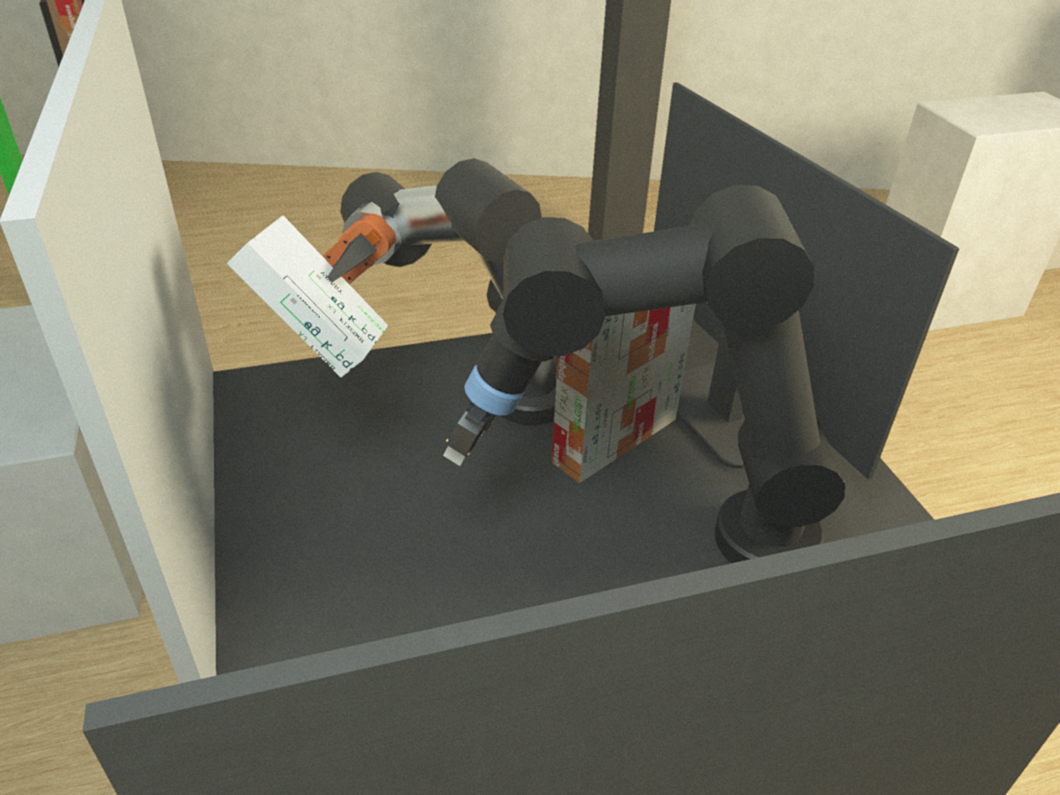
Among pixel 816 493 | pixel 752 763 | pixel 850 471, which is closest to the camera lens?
pixel 752 763

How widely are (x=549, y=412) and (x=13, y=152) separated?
1.993m

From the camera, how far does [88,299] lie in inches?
25.68

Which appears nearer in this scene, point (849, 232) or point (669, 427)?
point (849, 232)

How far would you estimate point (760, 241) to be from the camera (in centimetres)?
79.0

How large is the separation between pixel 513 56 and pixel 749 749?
9.634 ft

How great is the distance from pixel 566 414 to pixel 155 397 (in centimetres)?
51.3

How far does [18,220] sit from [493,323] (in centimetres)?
46.8

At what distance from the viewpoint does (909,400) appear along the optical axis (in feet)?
8.081

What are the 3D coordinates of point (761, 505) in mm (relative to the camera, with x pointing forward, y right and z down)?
(1004, 268, 125)

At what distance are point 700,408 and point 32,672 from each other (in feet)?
4.587

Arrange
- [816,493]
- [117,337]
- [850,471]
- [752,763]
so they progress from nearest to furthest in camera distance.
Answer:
1. [117,337]
2. [752,763]
3. [816,493]
4. [850,471]

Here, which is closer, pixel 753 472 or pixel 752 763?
pixel 752 763

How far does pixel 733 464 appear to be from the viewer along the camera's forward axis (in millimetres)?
1227

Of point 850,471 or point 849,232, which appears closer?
point 849,232

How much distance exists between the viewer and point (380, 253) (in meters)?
1.075

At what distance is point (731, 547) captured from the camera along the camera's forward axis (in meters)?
1.078

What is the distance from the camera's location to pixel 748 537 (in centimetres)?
108.4

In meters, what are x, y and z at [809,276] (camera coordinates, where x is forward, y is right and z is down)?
(0.813, 0.261, -0.113)

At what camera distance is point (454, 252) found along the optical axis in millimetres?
3049

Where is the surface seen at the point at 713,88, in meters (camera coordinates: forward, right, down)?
(3.320, 0.699, -1.178)

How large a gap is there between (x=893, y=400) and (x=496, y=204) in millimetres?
518

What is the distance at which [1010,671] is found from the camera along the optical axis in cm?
89.3
